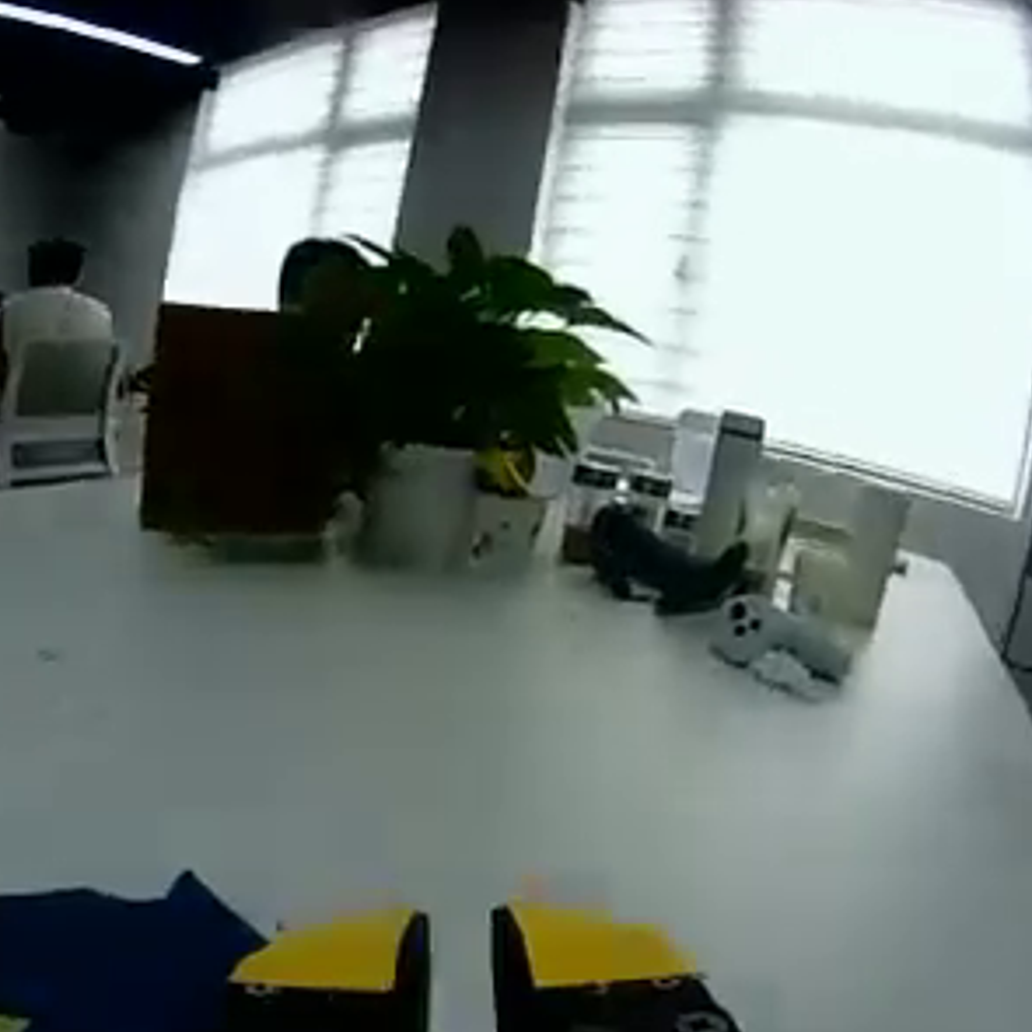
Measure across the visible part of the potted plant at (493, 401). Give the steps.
Actual size ≈ 31.7 cm
Endpoints: (493, 257), (493, 557)
Size in pixels = 557 − 257 = 300 px
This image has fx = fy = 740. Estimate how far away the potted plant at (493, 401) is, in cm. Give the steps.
Depth = focal length × actual size ÷ size in pixels = 740 × 31.7 ÷ 300 = 78.2 cm
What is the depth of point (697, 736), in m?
0.46
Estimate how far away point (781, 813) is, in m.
0.37
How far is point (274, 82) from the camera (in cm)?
310.9
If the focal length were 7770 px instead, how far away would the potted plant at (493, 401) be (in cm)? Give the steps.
Depth = focal length × actual size ÷ size in pixels = 7770 × 31.7 ÷ 300 = 821.0 cm
